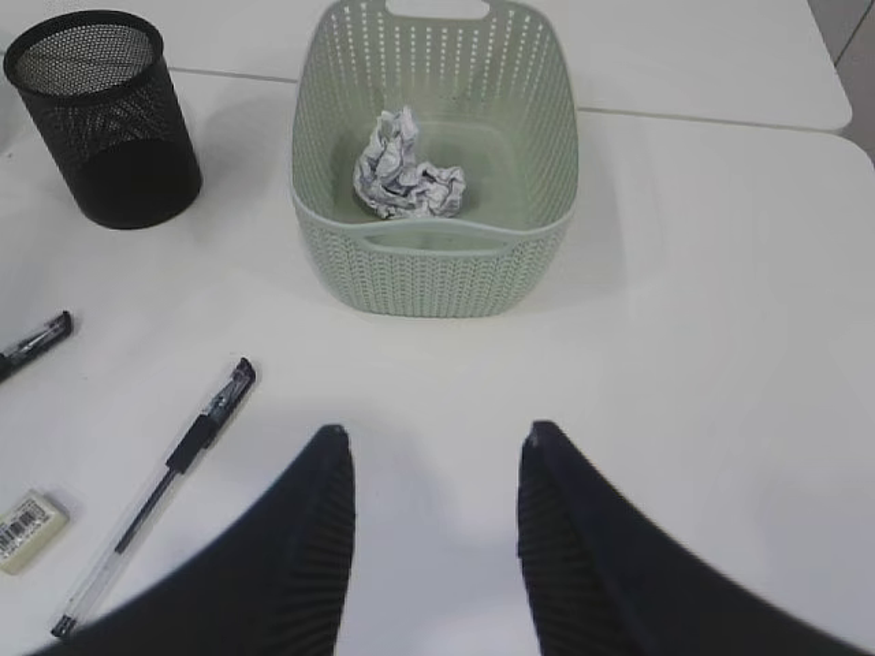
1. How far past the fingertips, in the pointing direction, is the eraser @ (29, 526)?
14.4 cm
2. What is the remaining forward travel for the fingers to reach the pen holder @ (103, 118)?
27.7 cm
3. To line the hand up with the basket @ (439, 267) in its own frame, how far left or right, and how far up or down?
right 0.7 cm; down 5.1 cm
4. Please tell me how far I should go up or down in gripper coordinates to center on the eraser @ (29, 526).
down 14.8 cm
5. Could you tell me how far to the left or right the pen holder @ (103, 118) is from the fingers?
left 17.2 cm
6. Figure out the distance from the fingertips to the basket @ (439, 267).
22.1 cm
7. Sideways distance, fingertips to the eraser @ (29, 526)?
left 18.2 cm
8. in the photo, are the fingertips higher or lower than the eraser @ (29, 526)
higher
